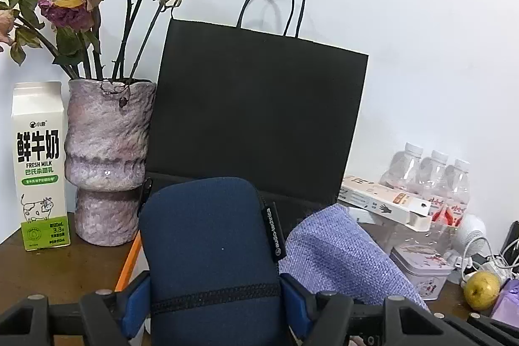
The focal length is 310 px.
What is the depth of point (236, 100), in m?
0.366
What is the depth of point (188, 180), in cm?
40.3
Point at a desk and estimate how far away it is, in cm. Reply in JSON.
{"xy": [9, 278], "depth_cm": 33.6}
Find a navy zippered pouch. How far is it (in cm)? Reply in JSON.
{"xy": [211, 257], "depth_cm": 14.0}
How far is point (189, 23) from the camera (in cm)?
34.2
